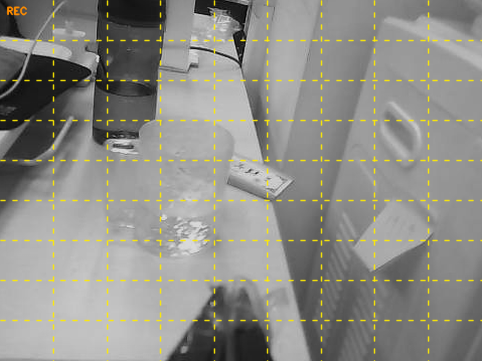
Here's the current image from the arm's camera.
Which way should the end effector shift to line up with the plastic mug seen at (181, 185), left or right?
Left
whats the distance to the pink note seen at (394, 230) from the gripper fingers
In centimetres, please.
33.8 centimeters
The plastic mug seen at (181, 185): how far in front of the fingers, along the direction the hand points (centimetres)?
23.3 centimeters
